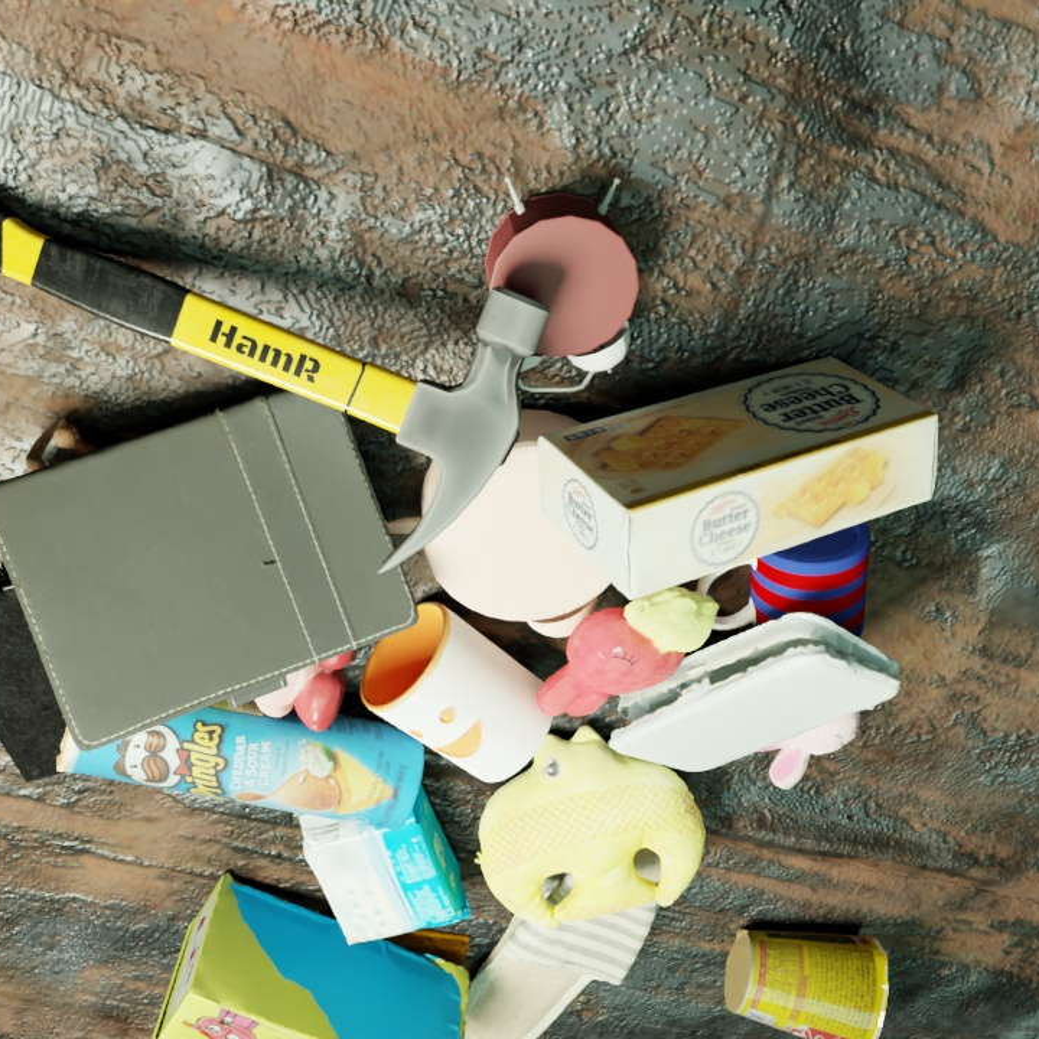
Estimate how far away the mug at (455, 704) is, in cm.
88.6
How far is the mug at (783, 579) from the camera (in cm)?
87.0
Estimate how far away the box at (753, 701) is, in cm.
88.4
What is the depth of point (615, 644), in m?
0.838
